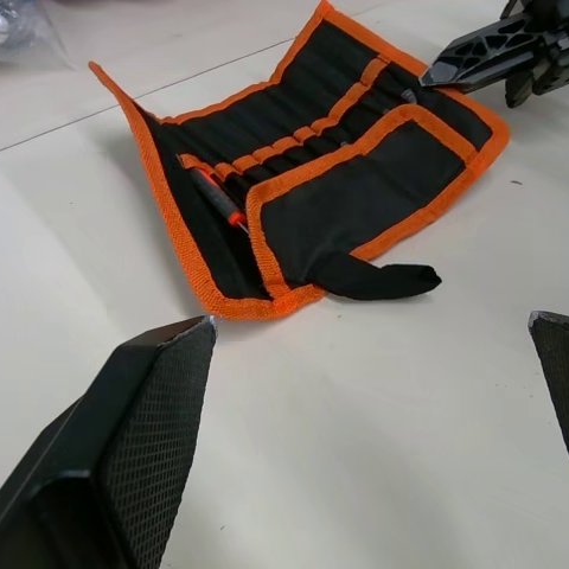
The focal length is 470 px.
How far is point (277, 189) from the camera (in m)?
0.246
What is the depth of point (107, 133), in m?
0.289
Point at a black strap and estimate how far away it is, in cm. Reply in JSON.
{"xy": [340, 273], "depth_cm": 22.8}
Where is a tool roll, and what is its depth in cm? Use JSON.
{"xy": [340, 157], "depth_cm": 27.1}
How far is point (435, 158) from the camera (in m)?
0.273
